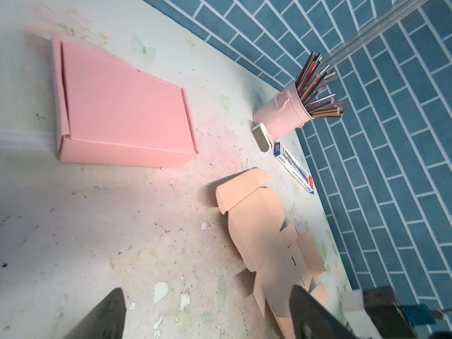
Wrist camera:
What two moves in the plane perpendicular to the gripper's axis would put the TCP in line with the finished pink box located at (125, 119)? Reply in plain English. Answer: You'd move 3.3 in left and 2.2 in up.
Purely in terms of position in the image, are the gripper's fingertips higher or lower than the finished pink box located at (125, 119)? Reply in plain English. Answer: In the image, the gripper's fingertips appear lower than the finished pink box located at (125, 119).
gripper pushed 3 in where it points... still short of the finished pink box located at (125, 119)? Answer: yes
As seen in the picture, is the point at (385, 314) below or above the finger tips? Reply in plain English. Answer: In the picture, the point at (385, 314) is below the finger tips.
